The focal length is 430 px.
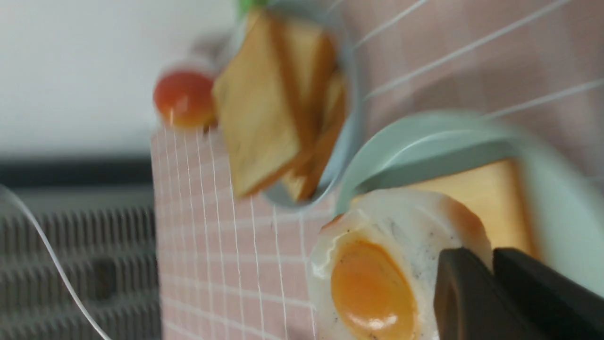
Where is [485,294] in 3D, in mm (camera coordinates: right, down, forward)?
(35, 23, 86)

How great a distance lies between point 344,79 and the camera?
309 mm

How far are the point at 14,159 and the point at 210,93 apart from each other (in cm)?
54.5

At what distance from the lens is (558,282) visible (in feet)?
0.288

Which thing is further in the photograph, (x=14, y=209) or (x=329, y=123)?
(x=14, y=209)

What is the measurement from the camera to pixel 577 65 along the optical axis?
18.5 cm

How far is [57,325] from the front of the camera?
915mm

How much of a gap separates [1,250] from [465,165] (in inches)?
38.53

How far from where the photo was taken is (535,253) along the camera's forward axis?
19.8cm

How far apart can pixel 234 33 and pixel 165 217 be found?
0.357 m

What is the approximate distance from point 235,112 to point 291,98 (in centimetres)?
7.7

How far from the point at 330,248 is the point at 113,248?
93.0 centimetres

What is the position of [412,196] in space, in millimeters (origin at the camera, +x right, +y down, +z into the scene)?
(32, 6, 135)

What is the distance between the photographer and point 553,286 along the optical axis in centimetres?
8.6

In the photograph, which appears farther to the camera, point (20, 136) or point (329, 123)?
point (20, 136)

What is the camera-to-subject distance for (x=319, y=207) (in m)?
0.348

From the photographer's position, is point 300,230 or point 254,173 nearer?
point 254,173

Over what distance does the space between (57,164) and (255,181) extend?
29.90 inches

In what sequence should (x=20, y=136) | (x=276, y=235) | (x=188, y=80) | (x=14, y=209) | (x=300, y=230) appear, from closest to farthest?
(x=300, y=230), (x=276, y=235), (x=188, y=80), (x=20, y=136), (x=14, y=209)

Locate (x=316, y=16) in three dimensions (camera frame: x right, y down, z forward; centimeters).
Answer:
(0.4, -12.6, 33.5)

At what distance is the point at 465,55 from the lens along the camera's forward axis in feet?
0.754

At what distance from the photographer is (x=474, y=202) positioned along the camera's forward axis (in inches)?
8.24

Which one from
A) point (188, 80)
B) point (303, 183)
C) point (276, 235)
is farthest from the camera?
point (188, 80)
